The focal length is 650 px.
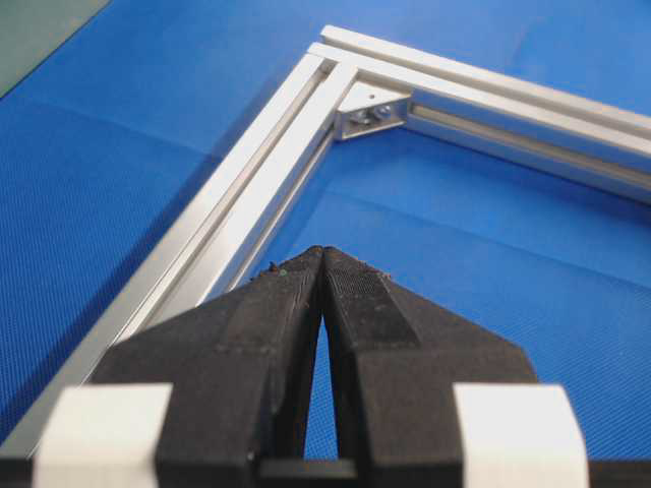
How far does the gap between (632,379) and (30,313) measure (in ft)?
0.770

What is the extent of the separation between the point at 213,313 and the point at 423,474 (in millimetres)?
42

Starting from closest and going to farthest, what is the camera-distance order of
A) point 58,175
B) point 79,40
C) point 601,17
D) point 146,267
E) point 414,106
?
point 146,267 < point 58,175 < point 414,106 < point 79,40 < point 601,17

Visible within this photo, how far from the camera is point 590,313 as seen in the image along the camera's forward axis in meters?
0.267

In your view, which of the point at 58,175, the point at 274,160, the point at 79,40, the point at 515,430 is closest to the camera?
the point at 515,430

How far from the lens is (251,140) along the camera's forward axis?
0.283 m

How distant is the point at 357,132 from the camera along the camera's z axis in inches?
12.65

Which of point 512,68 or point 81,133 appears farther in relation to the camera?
point 512,68

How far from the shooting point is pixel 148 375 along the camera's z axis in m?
0.072

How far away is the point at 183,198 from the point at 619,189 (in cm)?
20.7

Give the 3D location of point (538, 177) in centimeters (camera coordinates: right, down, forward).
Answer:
(11.0, -3.1, 31.8)

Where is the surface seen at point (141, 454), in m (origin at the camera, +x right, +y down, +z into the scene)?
(-0.016, 0.020, 0.061)

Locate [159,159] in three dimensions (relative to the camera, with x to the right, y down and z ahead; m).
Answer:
(-0.075, -0.039, 0.312)

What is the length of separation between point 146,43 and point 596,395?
29.7cm

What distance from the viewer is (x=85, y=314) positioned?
0.253 m

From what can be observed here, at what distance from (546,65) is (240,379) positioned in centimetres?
36.2

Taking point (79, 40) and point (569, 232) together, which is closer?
point (569, 232)

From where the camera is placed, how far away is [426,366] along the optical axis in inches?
2.84

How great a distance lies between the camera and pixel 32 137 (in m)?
0.317

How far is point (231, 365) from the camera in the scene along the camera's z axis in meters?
0.072

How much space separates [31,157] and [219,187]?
0.109m

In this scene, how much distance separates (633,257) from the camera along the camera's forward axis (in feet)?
0.944

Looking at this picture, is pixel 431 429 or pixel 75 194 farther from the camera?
pixel 75 194
